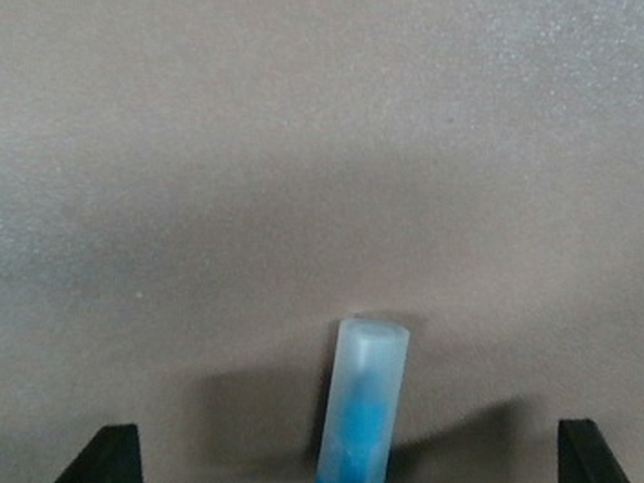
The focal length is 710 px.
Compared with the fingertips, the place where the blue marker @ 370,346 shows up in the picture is higher.
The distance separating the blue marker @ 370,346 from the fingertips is 2 cm.
